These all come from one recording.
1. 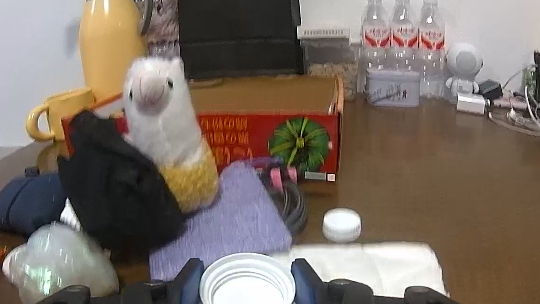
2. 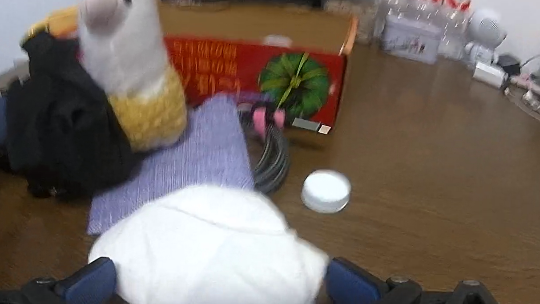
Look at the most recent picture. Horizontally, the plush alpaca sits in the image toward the left.
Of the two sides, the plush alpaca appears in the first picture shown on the left.
